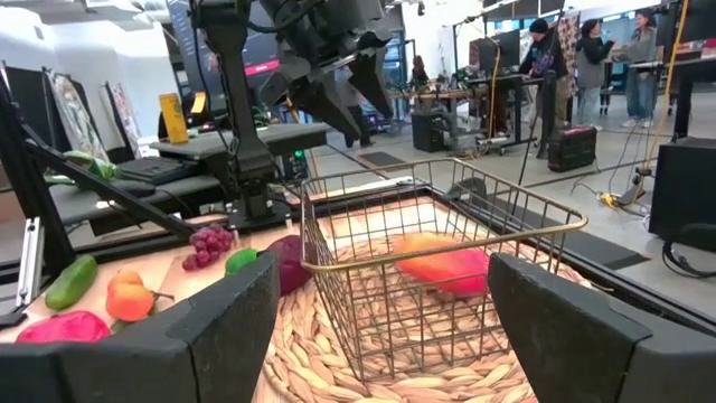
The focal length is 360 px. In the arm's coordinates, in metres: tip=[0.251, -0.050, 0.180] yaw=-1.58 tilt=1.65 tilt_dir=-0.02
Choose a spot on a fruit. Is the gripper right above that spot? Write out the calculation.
Fruit: pixel (441, 263)
Going straight down, the gripper lands: below the image
Error right in the image ≈ 0.067 m
Error up in the image ≈ 0.260 m
Image right, in the arm's axes = (cos(yaw), sin(yaw)) = (cos(-1.58), sin(-1.58)) = (-0.009, -1.000)
Image up, in the arm's axes = (-sin(yaw), cos(yaw)) = (1.000, -0.009)
Move = error right · image right + error up · image up = 0.067 · (-0.009, -1.000) + 0.260 · (1.000, -0.009) = (0.259, -0.069) m
New position = tip + move = (0.251, -0.050) + (0.259, -0.069) = (0.510, -0.119) m
Distance to move = √(0.259² + (-0.069)²) = 0.268 m
Lined up (within 0.02 m)? 0.268 ≥ 0.02, so no
